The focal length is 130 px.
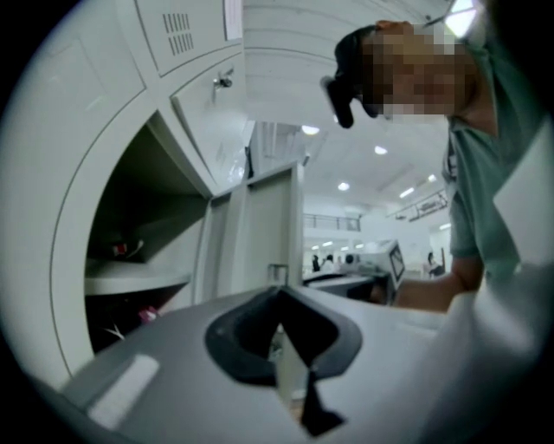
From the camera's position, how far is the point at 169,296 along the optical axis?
0.26 meters

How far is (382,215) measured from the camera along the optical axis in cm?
602.0

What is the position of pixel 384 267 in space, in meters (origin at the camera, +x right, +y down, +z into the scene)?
(0.152, 0.065, 0.151)

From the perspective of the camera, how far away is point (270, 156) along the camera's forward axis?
4506 millimetres

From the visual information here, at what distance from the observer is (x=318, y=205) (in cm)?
680.8

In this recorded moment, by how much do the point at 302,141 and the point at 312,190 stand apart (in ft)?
9.76

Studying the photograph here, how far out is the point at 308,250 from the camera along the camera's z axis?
6.33 metres

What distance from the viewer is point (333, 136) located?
3661 millimetres

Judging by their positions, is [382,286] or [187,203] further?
[187,203]

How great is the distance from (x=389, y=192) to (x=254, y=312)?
8337 mm

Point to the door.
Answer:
[273,234]

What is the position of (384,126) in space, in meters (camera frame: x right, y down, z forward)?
(1.183, -1.071, 1.011)

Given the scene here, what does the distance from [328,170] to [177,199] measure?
584.4 cm

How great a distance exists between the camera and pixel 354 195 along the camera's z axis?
6.50 m

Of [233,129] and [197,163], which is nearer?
[197,163]

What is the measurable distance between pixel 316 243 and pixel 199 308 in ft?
22.04

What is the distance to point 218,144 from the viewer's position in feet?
0.94
